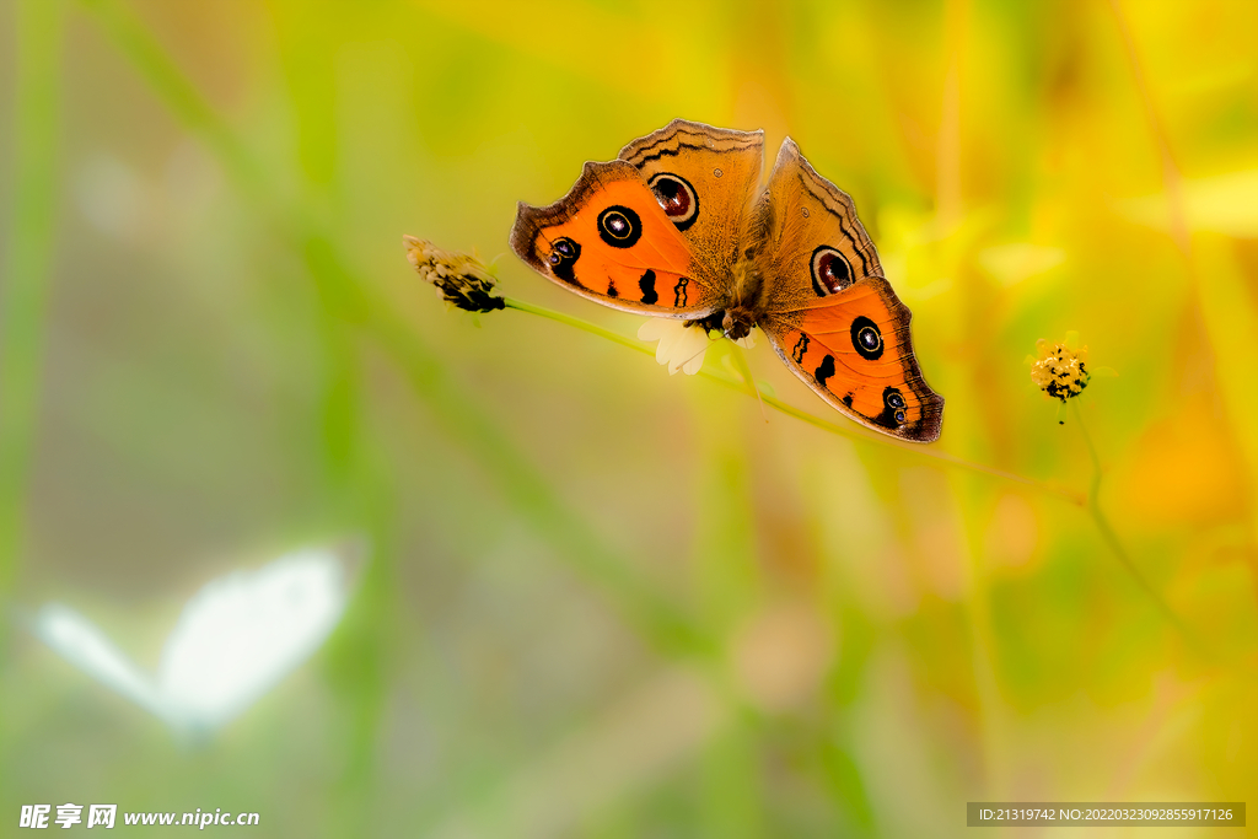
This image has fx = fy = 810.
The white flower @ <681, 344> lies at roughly 9.4 cm from the camera.
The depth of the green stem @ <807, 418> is 9.9 cm.
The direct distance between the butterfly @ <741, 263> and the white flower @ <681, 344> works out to 1.1 cm.
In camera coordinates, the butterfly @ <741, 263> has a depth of 9.1 cm.
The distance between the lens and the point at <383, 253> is 10.9 cm.
